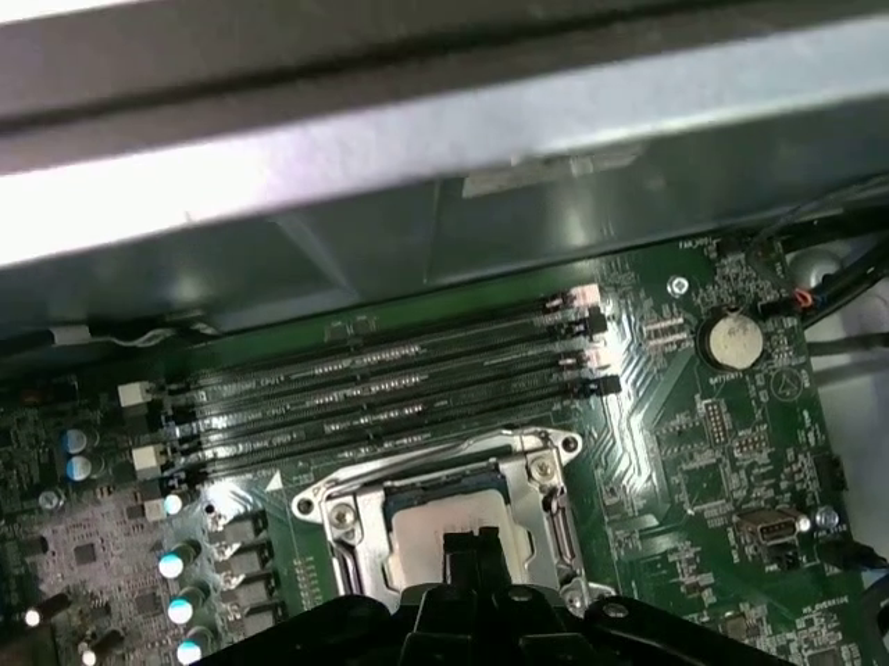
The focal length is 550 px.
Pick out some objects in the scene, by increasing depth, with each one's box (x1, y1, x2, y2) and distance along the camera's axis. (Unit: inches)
1. black cable: [750, 172, 889, 250]; 6.5 in
2. silver CPU processor: [292, 427, 614, 613]; 7.2 in
3. green motherboard: [0, 237, 872, 666]; 7.8 in
4. black cable: [801, 240, 889, 327]; 8.3 in
5. black cable: [808, 333, 889, 357]; 8.7 in
6. black cable: [779, 205, 889, 254]; 8.7 in

